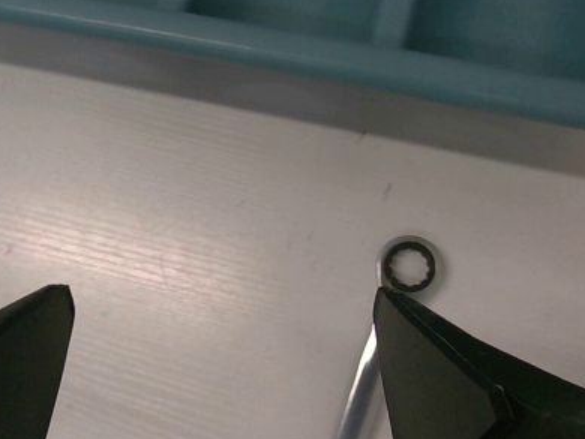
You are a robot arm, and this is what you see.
the spot at <311, 71>/the spot at <216, 312> farther from lens:
The spot at <216, 312>
the spot at <30, 385>/the spot at <362, 349> farther from lens:
The spot at <362, 349>
Euclidean the spot at <201, 289>–the spot at <30, 385>:
23.3 centimeters
